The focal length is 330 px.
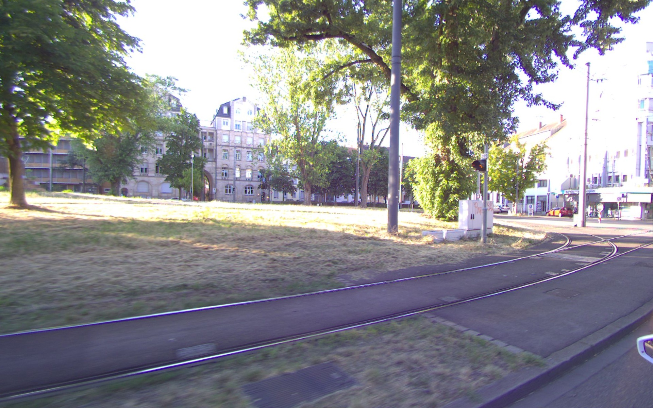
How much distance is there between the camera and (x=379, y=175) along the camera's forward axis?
197 ft

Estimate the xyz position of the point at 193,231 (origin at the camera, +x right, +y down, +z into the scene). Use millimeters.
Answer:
(-3445, 622, 8535)

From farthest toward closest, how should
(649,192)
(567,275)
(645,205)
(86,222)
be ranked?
(645,205)
(649,192)
(86,222)
(567,275)

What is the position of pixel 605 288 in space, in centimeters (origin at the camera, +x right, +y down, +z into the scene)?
(491, 140, 595)

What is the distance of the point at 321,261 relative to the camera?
23.0 feet

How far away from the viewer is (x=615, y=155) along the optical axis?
46437mm

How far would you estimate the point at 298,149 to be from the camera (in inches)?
1548

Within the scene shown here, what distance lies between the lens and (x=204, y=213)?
11819mm

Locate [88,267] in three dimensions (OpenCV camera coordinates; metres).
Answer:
(-3.95, 0.96, 5.51)

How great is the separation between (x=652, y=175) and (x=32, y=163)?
11294 centimetres

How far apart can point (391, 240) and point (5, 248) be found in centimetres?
855

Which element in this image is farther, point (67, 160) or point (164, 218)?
point (67, 160)

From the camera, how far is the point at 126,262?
235 inches

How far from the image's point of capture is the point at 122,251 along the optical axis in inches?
254

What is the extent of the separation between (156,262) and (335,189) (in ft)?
196

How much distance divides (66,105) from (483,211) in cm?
1449

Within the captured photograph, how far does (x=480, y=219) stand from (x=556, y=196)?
59342 millimetres

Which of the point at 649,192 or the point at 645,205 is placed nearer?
the point at 649,192

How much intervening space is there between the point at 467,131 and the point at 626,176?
40.7m

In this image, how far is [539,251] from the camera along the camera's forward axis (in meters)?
10.1

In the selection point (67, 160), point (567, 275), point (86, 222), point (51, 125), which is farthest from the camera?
point (67, 160)

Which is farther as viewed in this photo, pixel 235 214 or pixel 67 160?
pixel 67 160

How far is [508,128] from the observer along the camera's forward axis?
46.7 ft
